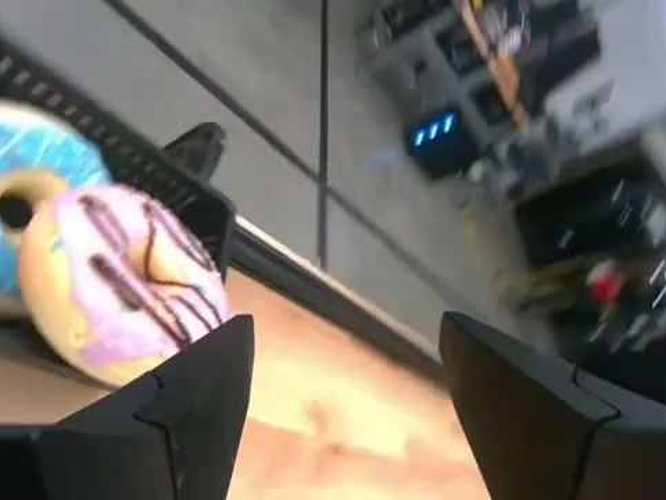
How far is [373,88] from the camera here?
3386 mm

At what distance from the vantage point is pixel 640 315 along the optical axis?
3543 mm

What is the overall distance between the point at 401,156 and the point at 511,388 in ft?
11.112

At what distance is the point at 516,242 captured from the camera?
4227 mm

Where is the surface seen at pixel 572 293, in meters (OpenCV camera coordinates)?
(1.999, 0.368, 3.835)

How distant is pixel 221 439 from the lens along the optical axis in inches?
3.04

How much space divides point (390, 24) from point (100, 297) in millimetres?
3537

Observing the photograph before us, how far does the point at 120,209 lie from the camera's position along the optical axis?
16.7cm

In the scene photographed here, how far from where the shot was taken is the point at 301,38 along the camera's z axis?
2.685m

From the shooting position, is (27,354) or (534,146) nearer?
(27,354)

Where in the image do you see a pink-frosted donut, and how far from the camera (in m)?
(122, 290), 0.147 m

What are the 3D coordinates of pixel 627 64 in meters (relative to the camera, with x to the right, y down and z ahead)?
(2.220, -1.397, 3.479)

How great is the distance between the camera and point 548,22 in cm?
336.0

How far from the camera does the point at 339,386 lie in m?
0.363

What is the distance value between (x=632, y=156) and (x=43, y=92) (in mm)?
4318

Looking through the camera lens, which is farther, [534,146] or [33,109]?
[534,146]

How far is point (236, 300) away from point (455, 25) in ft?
10.839

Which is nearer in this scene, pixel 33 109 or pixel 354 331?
pixel 33 109
